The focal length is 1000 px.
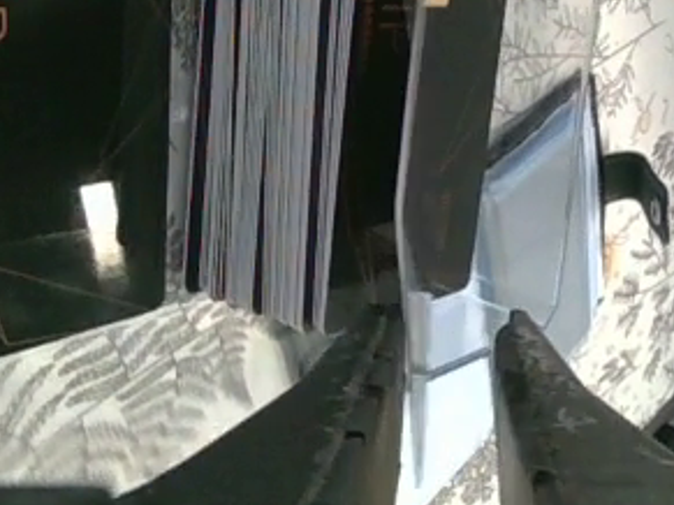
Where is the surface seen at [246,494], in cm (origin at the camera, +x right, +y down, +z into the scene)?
(-0.7, 2.0, 8.3)

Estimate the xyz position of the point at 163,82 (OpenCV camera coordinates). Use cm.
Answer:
(-3.5, -3.5, 20.7)

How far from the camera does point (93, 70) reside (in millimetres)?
195

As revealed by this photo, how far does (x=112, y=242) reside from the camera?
0.688 ft

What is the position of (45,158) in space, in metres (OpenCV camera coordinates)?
(-0.054, -0.018, 0.193)

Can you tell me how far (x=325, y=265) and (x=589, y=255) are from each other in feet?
0.609

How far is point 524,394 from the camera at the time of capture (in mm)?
111

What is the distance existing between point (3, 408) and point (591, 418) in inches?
5.65

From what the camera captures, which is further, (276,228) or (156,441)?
(156,441)

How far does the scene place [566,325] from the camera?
1.187ft

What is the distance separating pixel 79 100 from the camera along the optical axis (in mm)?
194

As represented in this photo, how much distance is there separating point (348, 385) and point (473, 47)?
0.129 m

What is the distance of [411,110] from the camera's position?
212 mm

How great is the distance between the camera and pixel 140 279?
0.218 metres

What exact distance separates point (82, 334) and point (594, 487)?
0.158 metres

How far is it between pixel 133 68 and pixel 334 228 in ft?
0.166

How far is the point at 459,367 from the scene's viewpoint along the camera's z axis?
0.320 meters

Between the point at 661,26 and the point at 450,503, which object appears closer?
the point at 450,503

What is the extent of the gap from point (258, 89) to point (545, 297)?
171 mm

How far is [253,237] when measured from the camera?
0.705 ft

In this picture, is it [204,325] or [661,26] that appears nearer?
[204,325]

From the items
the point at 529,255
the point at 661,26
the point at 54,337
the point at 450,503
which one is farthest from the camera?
the point at 661,26

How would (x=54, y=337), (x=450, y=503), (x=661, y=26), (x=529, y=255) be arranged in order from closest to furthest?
(x=54, y=337), (x=529, y=255), (x=450, y=503), (x=661, y=26)
